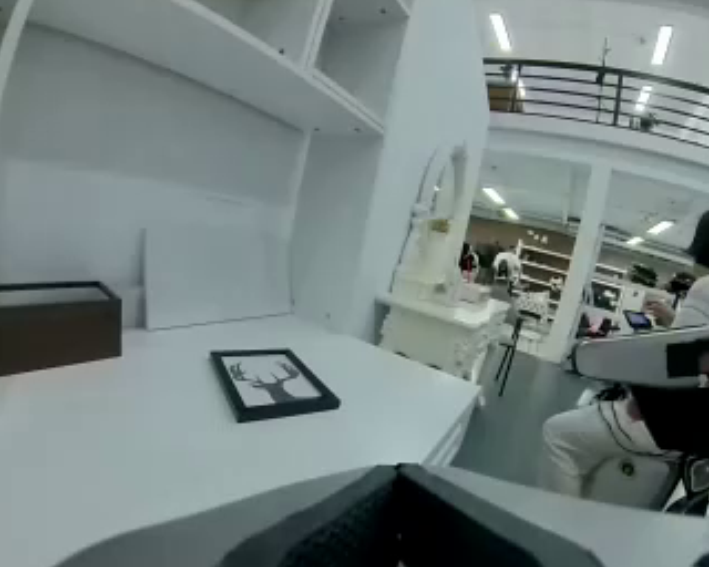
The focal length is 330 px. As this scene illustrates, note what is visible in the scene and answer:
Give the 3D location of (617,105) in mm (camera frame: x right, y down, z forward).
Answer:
(3058, -2186, 3032)

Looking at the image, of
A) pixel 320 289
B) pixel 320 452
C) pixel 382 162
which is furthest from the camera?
pixel 320 289

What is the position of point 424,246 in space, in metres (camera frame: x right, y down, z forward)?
(0.338, -0.180, 1.596)

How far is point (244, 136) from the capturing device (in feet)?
2.444

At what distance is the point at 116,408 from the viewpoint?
365 millimetres

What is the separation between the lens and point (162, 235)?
64.1cm

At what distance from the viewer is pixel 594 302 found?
3.468 metres

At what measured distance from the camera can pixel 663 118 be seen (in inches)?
111.34

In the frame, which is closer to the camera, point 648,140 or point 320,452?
point 320,452

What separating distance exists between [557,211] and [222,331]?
4480mm

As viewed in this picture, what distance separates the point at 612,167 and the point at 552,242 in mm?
1289

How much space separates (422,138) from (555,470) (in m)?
1.491

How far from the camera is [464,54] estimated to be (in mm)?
1526

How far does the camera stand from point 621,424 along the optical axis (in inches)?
33.94

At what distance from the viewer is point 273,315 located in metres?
0.888

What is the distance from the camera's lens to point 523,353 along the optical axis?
3.867 meters

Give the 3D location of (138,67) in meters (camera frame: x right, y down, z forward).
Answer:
(-0.402, -0.395, 0.509)

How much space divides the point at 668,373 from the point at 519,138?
424.5 centimetres

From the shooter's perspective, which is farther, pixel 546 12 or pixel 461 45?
pixel 546 12

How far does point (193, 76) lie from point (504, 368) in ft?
10.739

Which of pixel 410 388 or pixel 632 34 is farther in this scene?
pixel 632 34

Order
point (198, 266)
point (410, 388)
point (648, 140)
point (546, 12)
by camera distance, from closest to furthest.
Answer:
point (410, 388) → point (198, 266) → point (648, 140) → point (546, 12)

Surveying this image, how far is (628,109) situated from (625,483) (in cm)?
427.1
